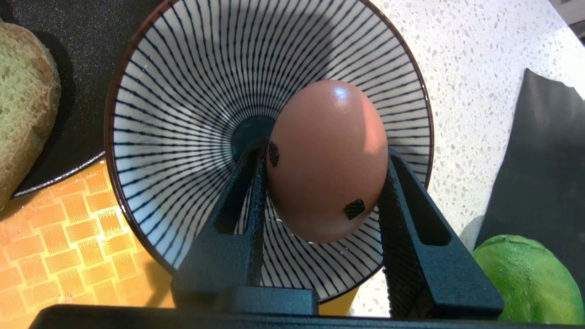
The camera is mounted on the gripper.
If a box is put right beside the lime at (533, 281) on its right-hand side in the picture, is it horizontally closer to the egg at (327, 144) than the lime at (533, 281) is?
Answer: no
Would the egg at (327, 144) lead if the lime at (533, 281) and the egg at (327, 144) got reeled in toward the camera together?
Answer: yes
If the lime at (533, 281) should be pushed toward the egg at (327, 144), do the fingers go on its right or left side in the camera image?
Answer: right
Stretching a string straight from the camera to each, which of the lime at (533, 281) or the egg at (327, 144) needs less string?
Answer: the egg
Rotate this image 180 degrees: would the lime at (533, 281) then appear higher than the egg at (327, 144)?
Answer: yes
